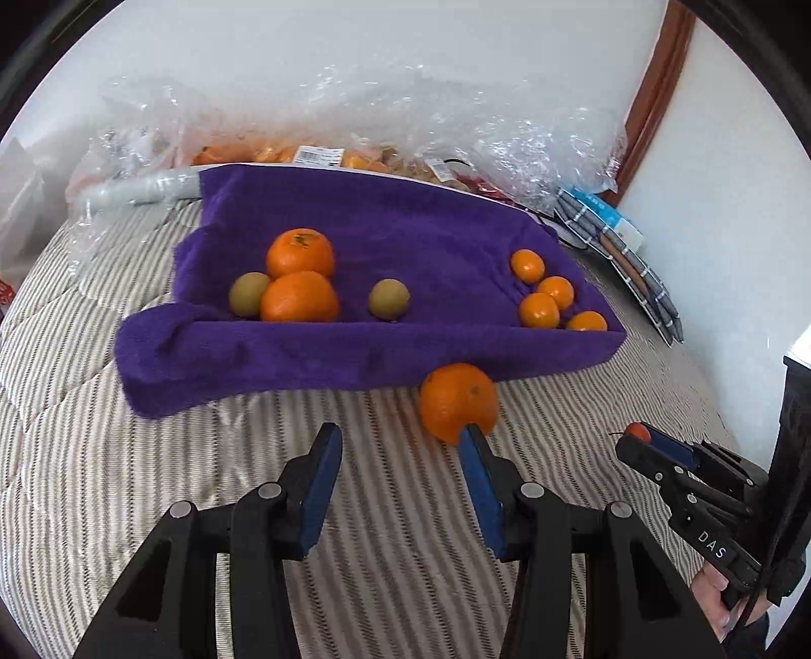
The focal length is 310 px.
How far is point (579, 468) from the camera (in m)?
0.168
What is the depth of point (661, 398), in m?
0.251
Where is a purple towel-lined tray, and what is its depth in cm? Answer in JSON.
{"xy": [355, 355], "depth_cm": 14.4}
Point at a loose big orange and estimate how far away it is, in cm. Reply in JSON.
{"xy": [456, 401], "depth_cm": 13.9}
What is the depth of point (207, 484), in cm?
10.7
